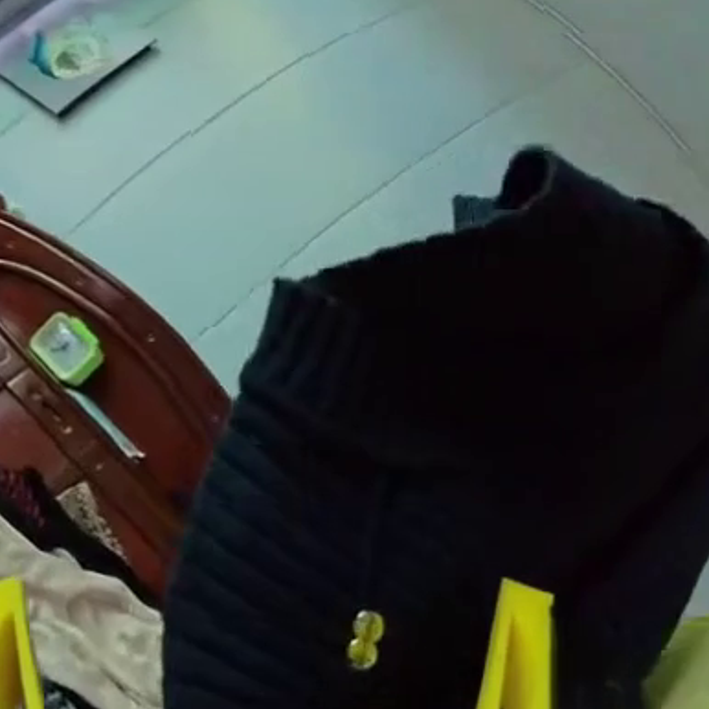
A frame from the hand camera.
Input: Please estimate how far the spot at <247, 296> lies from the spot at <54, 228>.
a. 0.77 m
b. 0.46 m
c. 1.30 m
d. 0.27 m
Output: a.
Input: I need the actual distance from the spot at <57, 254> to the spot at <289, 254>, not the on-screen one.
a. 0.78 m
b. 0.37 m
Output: a.
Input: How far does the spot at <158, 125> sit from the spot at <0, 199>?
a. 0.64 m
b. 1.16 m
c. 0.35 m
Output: a.
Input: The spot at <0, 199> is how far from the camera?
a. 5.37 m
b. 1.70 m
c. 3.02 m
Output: b.
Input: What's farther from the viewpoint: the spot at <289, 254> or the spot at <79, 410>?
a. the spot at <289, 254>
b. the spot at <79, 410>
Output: a.
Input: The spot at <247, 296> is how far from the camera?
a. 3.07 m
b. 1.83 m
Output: b.
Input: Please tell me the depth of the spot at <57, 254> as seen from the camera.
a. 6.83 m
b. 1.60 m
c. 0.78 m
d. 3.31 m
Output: b.
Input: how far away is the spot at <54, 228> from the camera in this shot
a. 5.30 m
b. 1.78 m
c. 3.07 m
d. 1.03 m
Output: b.
